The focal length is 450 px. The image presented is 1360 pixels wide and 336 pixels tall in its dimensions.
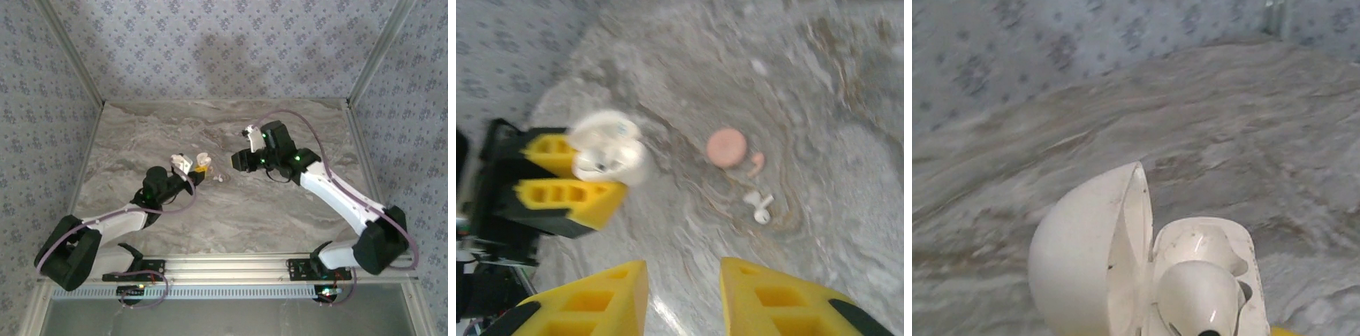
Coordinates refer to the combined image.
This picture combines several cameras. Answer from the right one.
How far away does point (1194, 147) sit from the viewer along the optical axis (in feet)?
1.53

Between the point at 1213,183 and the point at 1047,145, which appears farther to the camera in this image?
the point at 1047,145

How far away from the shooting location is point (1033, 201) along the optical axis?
405mm

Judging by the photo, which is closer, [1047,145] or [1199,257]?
[1199,257]

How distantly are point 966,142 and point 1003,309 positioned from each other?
233 mm

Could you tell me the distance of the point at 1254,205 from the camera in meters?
0.39

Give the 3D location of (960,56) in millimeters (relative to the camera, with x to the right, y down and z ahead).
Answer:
(-190, -121, 526)

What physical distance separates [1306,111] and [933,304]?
431mm

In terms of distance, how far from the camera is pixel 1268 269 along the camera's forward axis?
32.4cm

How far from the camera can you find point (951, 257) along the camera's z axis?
1.156 ft

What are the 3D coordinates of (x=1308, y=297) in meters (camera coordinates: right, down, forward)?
(0.121, 0.091, 0.301)

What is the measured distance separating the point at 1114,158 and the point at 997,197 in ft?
0.38

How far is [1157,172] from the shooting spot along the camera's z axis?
433 mm

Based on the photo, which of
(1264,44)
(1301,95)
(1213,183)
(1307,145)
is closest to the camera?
(1213,183)

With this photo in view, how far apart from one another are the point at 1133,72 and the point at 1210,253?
563 mm

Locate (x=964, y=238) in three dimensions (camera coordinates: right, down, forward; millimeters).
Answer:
(-132, 56, 369)

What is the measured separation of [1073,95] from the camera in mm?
579

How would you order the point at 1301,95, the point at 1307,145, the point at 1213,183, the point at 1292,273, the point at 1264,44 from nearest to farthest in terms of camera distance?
the point at 1292,273 < the point at 1213,183 < the point at 1307,145 < the point at 1301,95 < the point at 1264,44

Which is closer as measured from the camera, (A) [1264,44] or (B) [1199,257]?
(B) [1199,257]

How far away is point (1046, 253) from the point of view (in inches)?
2.69

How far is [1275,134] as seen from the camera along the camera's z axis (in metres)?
0.49

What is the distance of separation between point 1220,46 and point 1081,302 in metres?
0.70

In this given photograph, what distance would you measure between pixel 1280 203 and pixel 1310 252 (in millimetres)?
63
